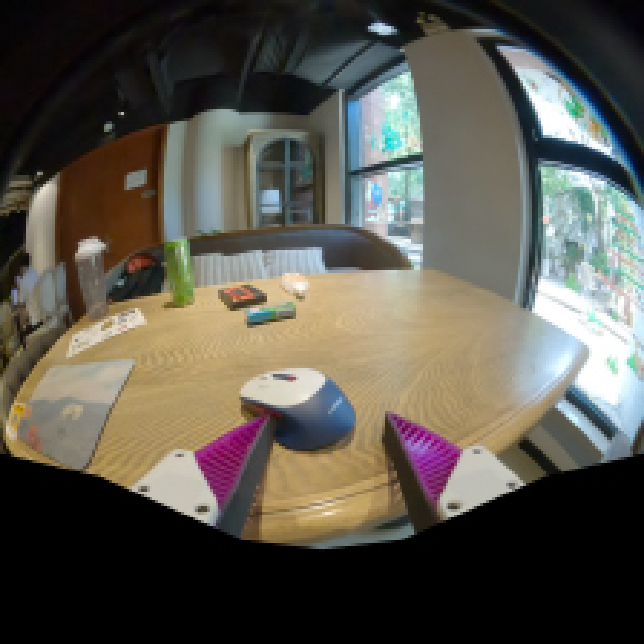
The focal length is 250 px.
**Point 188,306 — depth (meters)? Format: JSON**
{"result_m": 0.50}

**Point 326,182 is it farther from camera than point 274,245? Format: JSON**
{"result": true}

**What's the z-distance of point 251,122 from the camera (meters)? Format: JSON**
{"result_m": 2.32}

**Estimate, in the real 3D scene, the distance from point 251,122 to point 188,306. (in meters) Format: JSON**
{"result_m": 3.14}

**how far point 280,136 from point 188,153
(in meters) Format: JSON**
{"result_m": 1.15}

